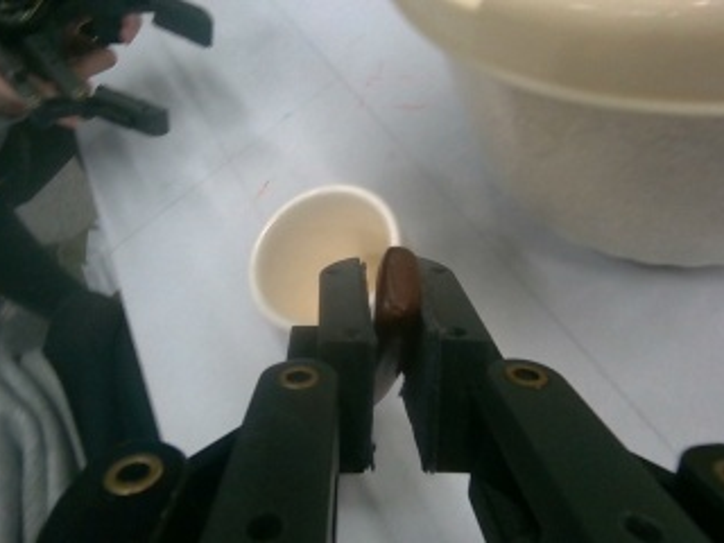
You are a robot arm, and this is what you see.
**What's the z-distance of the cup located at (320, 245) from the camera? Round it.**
The camera is 23 centimetres from the cup located at (320, 245).

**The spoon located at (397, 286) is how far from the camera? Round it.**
9 centimetres, roughly.

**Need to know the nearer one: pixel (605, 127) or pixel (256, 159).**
That's pixel (605, 127).

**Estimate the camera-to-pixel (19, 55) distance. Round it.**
Somewhere near 26 centimetres.

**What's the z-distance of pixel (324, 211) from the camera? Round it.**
21 centimetres or so.

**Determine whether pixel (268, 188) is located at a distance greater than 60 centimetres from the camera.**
No.

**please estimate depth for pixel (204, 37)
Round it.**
Depth: 31 centimetres.

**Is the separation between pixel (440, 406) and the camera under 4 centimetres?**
No.

